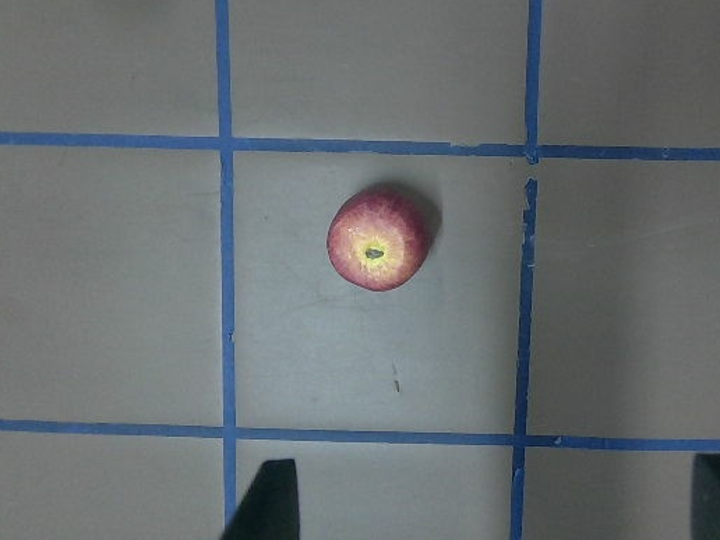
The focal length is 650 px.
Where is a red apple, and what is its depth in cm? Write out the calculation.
Location: (378, 236)
Edge pixels: (351, 281), (406, 197)
Apparent size = sqrt((406 - 351)^2 + (281 - 197)^2) = 100 px
Physical size ≈ 7.2 cm
Depth = focal length * physical size / apparent size = 650 * 7.2 / 100 = 46.8 cm
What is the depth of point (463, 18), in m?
0.492
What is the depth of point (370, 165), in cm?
50.8
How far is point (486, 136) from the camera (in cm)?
50.4
